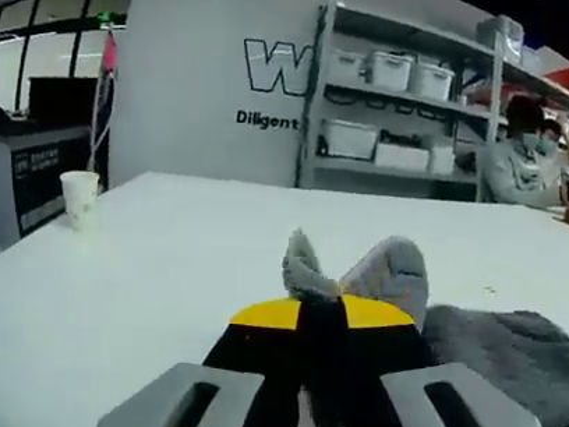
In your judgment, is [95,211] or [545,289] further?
[95,211]

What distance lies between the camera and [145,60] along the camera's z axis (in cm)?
204.7

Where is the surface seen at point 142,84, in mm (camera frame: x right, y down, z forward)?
(-1227, -1023, 2114)

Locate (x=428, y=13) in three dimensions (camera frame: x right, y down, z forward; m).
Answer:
(1.380, -1.910, 2.124)

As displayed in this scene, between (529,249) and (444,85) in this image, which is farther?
(444,85)

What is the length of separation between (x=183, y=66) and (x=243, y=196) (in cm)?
195.2

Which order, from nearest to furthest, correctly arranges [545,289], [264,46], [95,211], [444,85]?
[545,289], [95,211], [444,85], [264,46]

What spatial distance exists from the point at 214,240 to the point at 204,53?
2.212 meters

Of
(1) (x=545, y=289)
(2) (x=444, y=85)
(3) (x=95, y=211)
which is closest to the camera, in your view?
(1) (x=545, y=289)

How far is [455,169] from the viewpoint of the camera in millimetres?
2328

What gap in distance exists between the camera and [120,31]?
1.900m

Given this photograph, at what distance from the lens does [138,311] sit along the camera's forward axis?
0.902ft

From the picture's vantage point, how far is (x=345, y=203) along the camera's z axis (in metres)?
0.798

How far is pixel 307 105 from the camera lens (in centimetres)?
233.6

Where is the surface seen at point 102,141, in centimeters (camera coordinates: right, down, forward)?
(-160.0, -54.6, 216.2)

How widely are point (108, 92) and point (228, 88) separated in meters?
1.035

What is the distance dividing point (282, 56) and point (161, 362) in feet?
8.154

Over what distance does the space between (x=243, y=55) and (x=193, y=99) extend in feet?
1.852

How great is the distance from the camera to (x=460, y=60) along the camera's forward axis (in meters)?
2.236

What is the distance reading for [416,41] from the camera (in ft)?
6.607

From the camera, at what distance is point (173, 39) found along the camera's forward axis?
6.689 ft

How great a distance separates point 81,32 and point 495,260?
3.888 meters

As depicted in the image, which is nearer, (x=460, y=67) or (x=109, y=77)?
(x=109, y=77)
